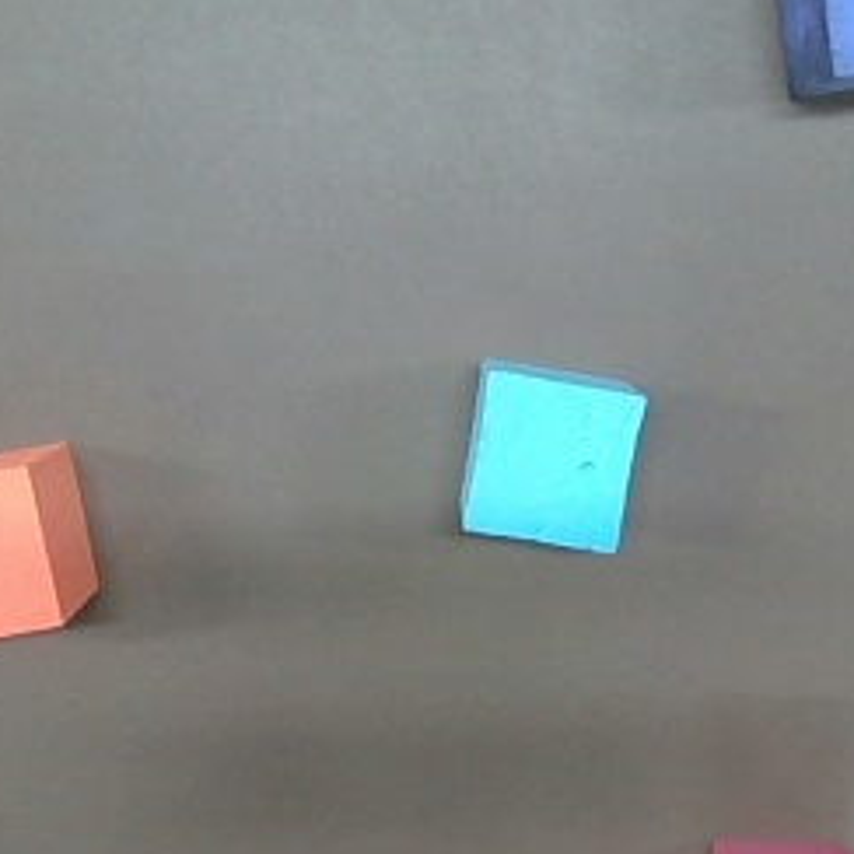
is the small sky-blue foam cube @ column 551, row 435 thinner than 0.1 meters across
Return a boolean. True
